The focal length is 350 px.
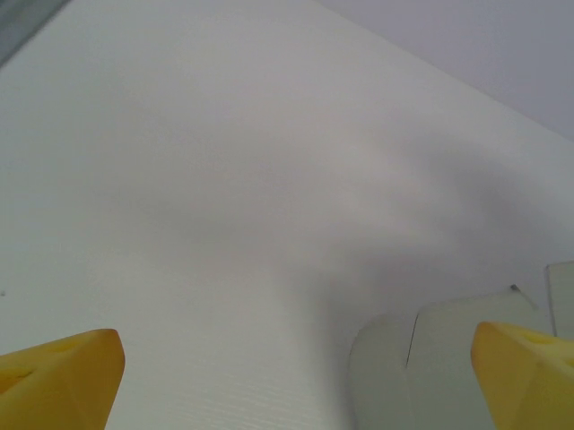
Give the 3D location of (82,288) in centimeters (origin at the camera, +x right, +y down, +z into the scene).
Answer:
(-14.6, 5.4, 25.3)

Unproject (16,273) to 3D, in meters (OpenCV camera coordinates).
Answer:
(-0.186, 0.041, 0.242)

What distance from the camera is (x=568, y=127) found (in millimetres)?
578

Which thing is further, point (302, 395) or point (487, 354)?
point (302, 395)

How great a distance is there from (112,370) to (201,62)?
14.14 inches

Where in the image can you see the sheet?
(430, 367)

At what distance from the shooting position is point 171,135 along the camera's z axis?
332mm

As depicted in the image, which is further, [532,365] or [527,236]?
[527,236]

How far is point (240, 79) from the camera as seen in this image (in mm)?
393

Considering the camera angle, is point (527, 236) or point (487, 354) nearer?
point (487, 354)

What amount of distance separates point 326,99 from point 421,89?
0.596 feet

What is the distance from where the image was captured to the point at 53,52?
0.319 metres

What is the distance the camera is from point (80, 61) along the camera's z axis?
326 mm

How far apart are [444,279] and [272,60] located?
0.325m

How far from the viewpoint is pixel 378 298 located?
1.137 ft

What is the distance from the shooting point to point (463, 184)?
47.0 centimetres

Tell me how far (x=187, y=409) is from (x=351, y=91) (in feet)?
1.303

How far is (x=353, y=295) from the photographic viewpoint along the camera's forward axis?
33.8 cm
